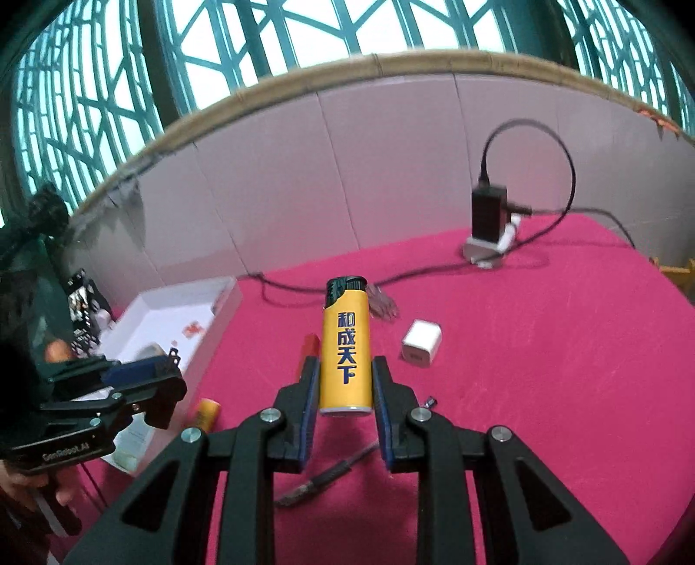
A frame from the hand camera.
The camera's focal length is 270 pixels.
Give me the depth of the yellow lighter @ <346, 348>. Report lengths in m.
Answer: Approx. 0.121 m
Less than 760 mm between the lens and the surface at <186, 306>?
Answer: Yes
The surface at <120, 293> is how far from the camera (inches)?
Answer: Approx. 18.3 in
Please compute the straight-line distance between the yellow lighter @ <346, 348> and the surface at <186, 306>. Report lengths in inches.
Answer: Approx. 15.9 in
